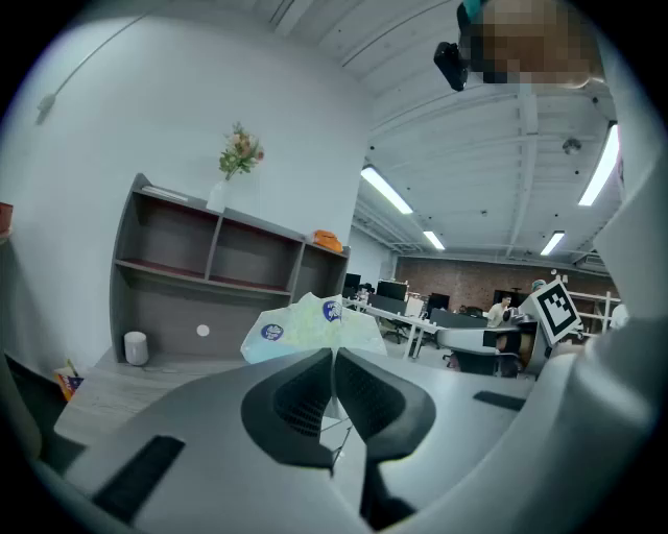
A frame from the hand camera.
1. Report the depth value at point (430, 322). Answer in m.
2.22
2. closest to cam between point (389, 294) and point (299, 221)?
point (299, 221)
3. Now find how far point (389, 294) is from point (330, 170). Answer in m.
2.61
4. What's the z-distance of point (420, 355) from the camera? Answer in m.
2.97
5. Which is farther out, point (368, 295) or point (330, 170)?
point (368, 295)
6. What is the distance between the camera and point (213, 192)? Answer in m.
0.43
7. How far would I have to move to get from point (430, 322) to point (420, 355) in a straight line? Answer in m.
1.34
